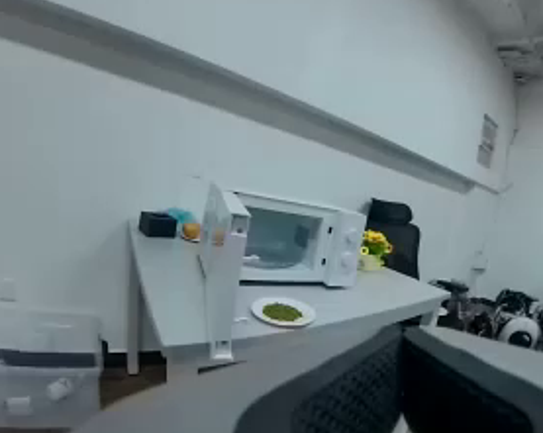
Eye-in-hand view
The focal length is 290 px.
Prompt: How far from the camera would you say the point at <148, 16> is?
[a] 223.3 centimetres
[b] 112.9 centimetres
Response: [b]

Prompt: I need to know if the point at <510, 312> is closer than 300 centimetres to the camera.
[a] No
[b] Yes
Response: [b]

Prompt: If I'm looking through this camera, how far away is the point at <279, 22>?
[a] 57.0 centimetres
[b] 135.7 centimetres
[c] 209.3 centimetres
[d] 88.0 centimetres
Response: [b]

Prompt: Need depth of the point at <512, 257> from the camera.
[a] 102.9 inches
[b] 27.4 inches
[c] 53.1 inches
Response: [a]

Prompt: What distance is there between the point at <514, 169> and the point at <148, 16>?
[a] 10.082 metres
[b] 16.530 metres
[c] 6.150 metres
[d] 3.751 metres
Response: [d]

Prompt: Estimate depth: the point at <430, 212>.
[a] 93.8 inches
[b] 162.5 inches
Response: [a]

